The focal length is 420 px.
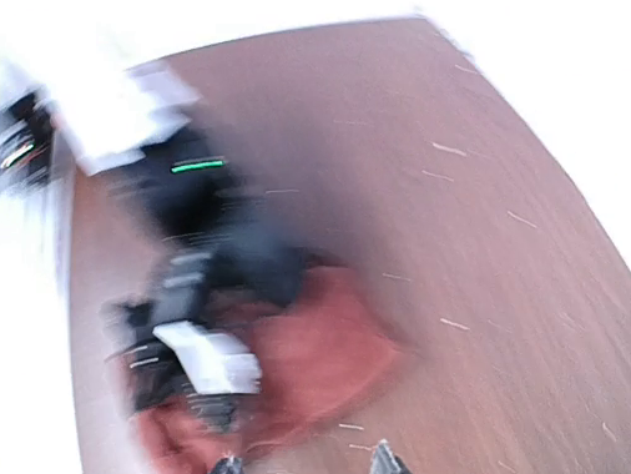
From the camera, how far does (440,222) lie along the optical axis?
48.2 centimetres

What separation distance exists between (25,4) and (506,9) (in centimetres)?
66.8

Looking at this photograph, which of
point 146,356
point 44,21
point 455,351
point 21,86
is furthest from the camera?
point 21,86

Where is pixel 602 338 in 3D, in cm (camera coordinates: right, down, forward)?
(33.4, 11.4, 40.3)

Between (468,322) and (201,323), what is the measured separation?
26.7 centimetres

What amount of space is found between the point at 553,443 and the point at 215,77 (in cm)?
66.7

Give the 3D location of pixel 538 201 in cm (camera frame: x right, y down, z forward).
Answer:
(29.2, -4.8, 50.3)

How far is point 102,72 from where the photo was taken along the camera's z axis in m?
0.251

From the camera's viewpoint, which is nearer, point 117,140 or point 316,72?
point 117,140

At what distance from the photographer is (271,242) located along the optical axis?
0.305m

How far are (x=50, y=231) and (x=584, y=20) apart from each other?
76.5 centimetres

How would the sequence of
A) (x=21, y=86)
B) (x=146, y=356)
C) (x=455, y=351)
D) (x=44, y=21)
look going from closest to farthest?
(x=44, y=21), (x=146, y=356), (x=455, y=351), (x=21, y=86)

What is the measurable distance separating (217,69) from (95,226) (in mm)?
324

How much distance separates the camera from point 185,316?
1.083ft

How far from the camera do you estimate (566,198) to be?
19.99 inches

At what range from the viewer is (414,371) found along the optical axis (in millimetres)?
390

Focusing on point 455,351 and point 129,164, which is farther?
point 455,351

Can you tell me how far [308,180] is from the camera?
51.2 cm

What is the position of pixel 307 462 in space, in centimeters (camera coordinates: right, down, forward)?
(-0.6, 20.2, 34.4)

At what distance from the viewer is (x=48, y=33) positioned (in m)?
0.224

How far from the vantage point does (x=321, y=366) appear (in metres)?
0.386

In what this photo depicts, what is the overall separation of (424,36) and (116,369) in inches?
28.26

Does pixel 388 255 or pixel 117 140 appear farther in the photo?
pixel 388 255
